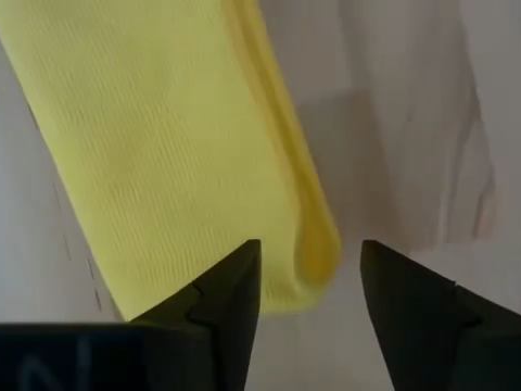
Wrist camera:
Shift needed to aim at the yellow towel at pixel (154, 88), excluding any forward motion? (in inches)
That's 2.4 inches to the left and 1.9 inches up.

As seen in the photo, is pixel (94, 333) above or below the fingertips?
Pixel (94, 333) appears below the fingertips in the photo.

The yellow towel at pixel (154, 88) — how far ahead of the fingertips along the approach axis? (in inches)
Something like 1.7 inches.

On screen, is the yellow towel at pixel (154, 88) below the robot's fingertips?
No.

